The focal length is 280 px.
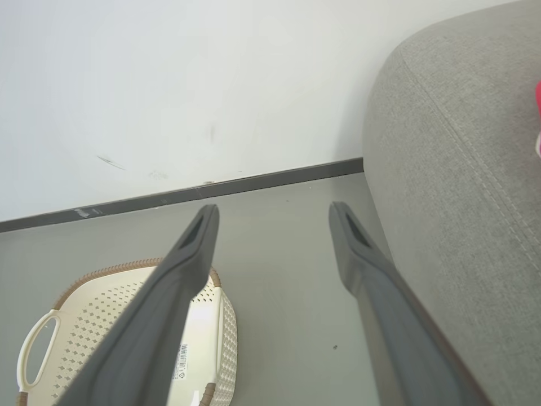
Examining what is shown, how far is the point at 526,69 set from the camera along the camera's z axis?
21.5cm

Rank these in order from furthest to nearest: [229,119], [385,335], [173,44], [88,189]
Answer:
[88,189], [229,119], [173,44], [385,335]

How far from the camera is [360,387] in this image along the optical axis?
0.39 m

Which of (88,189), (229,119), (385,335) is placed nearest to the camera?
(385,335)

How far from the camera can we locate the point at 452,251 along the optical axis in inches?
8.51

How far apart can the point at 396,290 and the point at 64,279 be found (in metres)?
0.76

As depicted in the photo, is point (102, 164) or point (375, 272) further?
point (102, 164)

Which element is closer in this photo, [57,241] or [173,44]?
[173,44]

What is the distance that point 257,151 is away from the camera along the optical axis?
55.8cm

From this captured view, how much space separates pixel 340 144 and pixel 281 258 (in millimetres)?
250

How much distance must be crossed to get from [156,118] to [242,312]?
377mm

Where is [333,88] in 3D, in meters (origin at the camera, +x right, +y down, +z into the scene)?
(0.102, -0.185, 0.451)

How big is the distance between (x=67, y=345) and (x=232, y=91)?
0.48 metres

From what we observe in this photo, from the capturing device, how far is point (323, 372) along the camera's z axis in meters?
0.41

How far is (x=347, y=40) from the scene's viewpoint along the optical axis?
0.39 metres

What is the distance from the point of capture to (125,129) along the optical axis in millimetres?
504

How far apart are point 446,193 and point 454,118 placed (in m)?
0.07

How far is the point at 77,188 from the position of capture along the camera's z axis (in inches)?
24.85

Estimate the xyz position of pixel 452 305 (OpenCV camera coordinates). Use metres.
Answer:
(0.142, 0.080, 0.219)

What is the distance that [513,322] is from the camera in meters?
0.17

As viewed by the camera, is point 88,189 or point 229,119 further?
point 88,189

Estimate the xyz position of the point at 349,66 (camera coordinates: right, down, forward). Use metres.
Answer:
(0.121, -0.208, 0.422)

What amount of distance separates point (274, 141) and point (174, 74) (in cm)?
21.2
